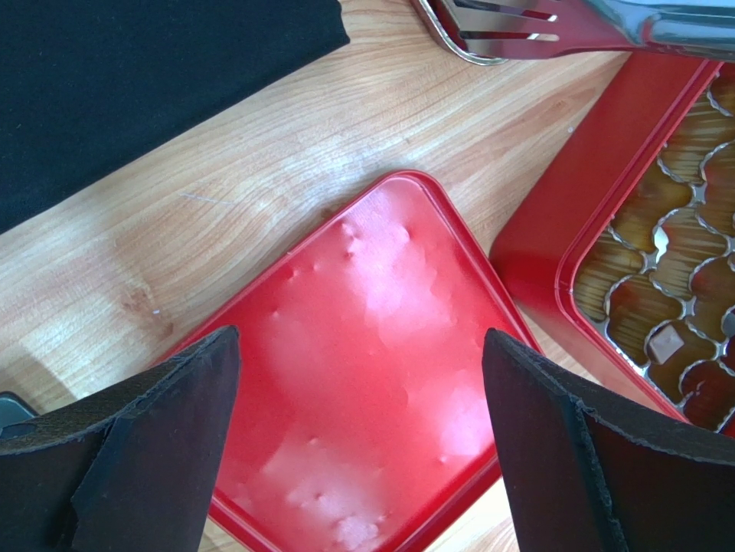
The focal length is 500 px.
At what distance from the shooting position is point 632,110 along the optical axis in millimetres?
250

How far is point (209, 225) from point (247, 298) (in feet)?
0.123

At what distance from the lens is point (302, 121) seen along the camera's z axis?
0.729ft

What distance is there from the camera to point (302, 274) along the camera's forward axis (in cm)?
23.6

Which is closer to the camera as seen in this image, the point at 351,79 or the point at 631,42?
the point at 631,42

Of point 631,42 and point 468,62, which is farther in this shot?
point 468,62

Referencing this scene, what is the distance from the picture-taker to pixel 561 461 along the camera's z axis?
89 mm

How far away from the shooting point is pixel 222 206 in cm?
21.8

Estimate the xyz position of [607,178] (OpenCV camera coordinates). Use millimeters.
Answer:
(112, -46, 233)

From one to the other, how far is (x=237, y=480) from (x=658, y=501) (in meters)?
0.225

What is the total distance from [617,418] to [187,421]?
8.2 centimetres

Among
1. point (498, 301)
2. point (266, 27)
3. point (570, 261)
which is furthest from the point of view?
point (498, 301)

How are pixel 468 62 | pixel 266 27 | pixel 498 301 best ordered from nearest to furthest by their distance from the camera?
pixel 266 27
pixel 468 62
pixel 498 301

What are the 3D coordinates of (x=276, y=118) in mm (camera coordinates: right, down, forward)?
(-40, -69, 218)

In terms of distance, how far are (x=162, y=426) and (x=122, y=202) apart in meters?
0.142

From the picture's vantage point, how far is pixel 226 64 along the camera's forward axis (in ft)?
0.645

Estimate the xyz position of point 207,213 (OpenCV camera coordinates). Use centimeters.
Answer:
(-7.0, -2.7, 21.6)

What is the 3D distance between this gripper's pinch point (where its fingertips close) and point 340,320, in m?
0.100

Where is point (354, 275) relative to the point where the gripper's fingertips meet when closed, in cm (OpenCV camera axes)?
(-0.5, -2.1, 9.7)

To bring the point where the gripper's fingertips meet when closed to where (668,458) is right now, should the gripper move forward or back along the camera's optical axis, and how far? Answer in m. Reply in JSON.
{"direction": "back", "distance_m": 0.090}

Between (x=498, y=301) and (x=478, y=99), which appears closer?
(x=478, y=99)

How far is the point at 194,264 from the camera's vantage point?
21.9 centimetres

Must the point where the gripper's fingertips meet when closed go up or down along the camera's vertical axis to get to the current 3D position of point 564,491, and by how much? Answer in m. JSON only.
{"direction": "down", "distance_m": 0.018}

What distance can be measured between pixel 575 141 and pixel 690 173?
0.199ft

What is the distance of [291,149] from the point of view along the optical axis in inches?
8.78

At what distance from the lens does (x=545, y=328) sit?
27.4 centimetres

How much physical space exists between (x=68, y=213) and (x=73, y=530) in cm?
16.7
